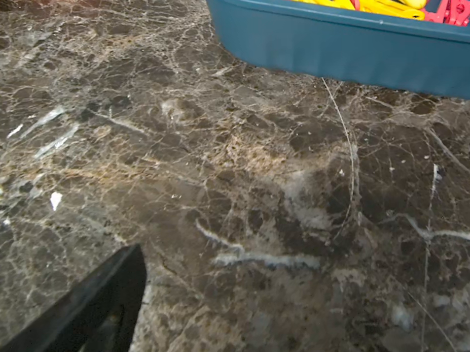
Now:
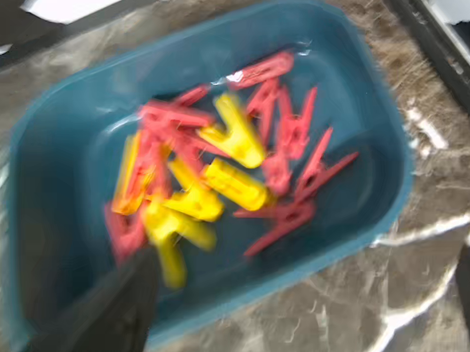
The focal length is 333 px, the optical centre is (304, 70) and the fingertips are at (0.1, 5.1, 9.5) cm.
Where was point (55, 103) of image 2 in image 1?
out of view
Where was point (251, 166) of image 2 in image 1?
[411, 3]
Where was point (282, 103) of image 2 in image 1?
out of view
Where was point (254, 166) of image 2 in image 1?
[414, 5]
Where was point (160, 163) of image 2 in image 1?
out of view
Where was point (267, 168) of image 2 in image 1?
[424, 15]
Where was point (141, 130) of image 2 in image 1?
out of view
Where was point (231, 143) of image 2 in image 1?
out of view
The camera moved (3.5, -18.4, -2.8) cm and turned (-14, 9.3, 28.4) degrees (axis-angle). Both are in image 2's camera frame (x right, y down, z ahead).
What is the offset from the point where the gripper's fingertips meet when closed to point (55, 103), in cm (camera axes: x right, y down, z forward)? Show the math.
In image 1: out of view, so can't triangulate
Depth by eye: about 23.2 cm
Right of the camera: about -17.3 cm
Down from the camera: about 2.1 cm
From the fingertips = (right, down, depth) - fingertips = (-17.3, 2.1, 23.2) - (0.1, 5.1, 9.5) = (-17.4, -3.0, 13.7) cm
Between the fingers? no
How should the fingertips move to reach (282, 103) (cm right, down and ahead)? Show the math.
In image 1: out of view, so can't triangulate
Depth by eye: about 27.5 cm
Right of the camera = (x - centre x) * depth / focal length = (282 - 304) * 27.5 / 333 = -1.8 cm
Down from the camera = (y - centre y) * depth / focal length = (103 - 70) * 27.5 / 333 = 2.7 cm
From the fingertips = (right, down, depth) - fingertips = (-1.8, 2.7, 27.5) - (0.1, 5.1, 9.5) = (-1.9, -2.4, 18.0) cm
Between the fingers? no
